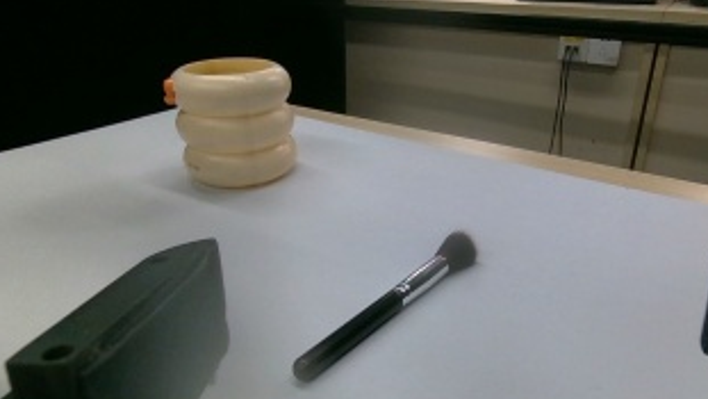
the ringed cream holder broader than 7 centimeters
(yes/no)
=> yes
From where this photo was taken, how far away is the black makeup brush, in centimeters? Answer in a sentence.
=> The black makeup brush is at a depth of 32.1 centimeters.
Depth estimate for the ringed cream holder, please. Give it in centimeters. Answer in a sentence.
=> By my estimate, the ringed cream holder is 39.6 centimeters from the camera.
